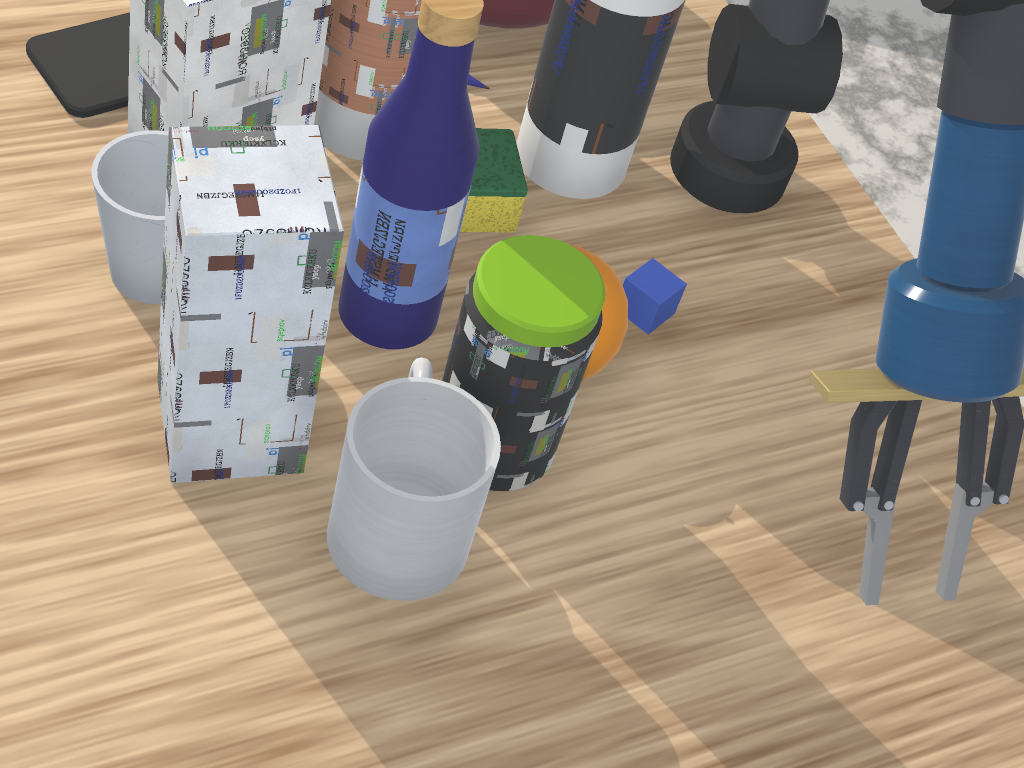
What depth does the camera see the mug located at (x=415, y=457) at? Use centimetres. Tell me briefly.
Somewhere near 86.3 cm.
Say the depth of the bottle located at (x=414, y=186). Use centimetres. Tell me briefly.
Looks like 84.3 cm.
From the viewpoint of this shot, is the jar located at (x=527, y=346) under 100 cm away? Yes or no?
Yes
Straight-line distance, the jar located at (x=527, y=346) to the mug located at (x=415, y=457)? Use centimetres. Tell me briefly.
Around 10.4 cm, point to point.
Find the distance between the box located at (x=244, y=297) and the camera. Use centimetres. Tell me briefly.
Somewhere near 75.2 cm.
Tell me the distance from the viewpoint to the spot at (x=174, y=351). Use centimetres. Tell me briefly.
About 79.2 cm from the camera.
